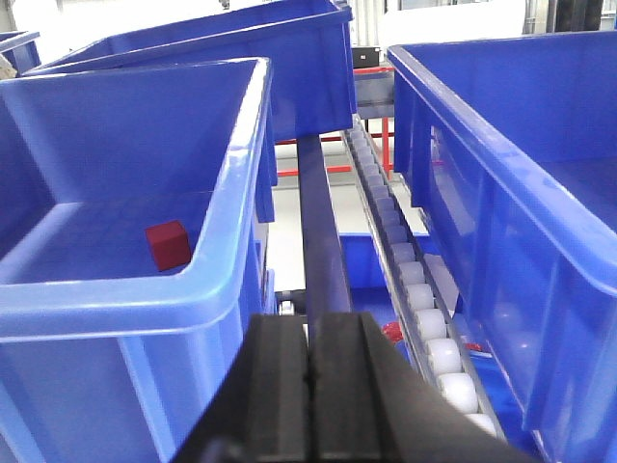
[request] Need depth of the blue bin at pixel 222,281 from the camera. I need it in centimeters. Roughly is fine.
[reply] 18 centimeters
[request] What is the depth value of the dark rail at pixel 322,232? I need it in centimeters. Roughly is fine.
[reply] 50 centimeters
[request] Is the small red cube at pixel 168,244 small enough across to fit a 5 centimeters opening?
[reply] Yep
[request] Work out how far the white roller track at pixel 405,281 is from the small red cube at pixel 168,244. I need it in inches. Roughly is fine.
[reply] 9 inches
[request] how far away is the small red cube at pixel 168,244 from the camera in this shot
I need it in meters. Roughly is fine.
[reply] 0.49 meters
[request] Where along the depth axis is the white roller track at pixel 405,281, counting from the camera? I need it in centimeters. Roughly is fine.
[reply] 46 centimeters
